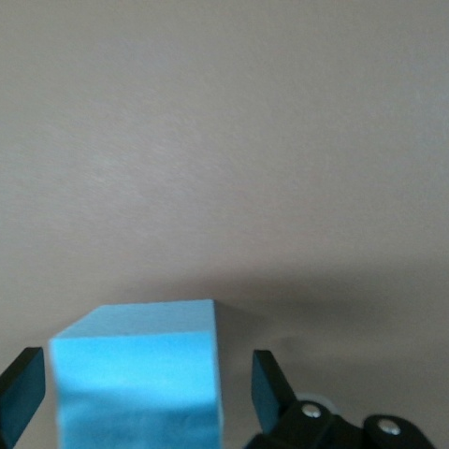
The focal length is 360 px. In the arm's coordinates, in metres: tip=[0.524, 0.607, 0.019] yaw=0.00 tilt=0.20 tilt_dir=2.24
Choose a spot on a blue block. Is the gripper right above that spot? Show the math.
Blue block: pixel (136, 374)
Where the gripper would land: (151, 357)
Gap right in the image ≈ 0.002 m
Gap up in the image ≈ 0.007 m, after correcting for the viewing angle (in raw pixels, the point is below the landing spot)
Image right, in the arm's axes = (cos(yaw), sin(yaw)) = (cos(0.00), sin(0.00)) = (1.000, 0.000)
Image up, in the arm's axes = (-sin(yaw), cos(yaw)) = (0.000, 1.000)
Move = gap right × image right + gap up × image up = 0.002 × (1.000, 0.000) + 0.007 × (0.000, 1.000) = (0.002, 0.007) m
Goal = tip + move = (0.524, 0.607) + (0.002, 0.007) = (0.526, 0.614) m
Length of the move = √(0.002² + 0.007²) = 0.007 m
Lined up (within 0.02 m)? 0.007 < 0.02, so yes
